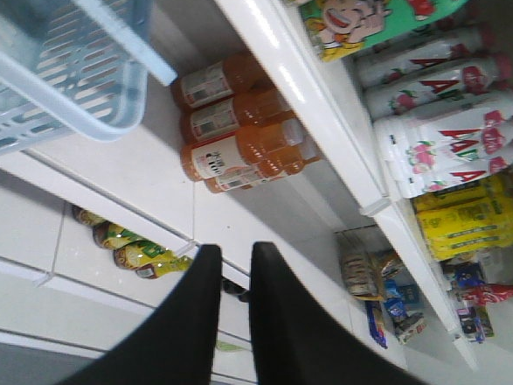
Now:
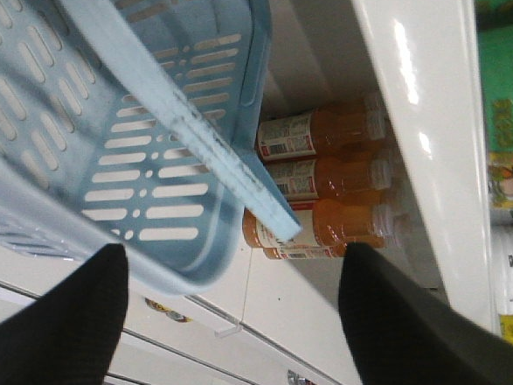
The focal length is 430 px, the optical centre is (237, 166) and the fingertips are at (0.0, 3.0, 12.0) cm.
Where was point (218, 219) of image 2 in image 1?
[126, 99]
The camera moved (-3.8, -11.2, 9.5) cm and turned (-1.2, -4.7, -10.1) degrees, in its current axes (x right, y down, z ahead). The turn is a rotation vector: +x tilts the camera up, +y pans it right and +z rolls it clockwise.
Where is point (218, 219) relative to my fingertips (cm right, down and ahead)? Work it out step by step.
In image 1: (126, 99)
Lens distortion: small
With the camera's turn undone = (126, 99) rotated by (1.2, 4.7, 10.1) degrees = (176, 76)
Parallax in y = 76 − 219 = -143 px
Pixels from centre = 76 − 166 = -90 px
Depth = (focal length × move down − pixels from centre × move ahead) ÷ parallax = (430 × (-11.2) − (-90) × 9.5) ÷ (-143) = (-4816 − (-855)) ÷ (-143) = -3961 ÷ (-143) = 27.7 cm
Right of the camera = (x − centre x) × depth ÷ focal length = (218 − 237) × 27.7 ÷ 430 = -1.2 cm
Down from the camera = (y − centre y) × depth ÷ focal length = (219 − 166) × 27.7 ÷ 430 = 3.4 cm
From the fingertips = (right, down, depth) − fingertips = (-1.2, 3.4, 27.7) − (0.0, 3.0, 12.0) = (-1.2, 0.4, 15.7) cm
Between the fingers? no
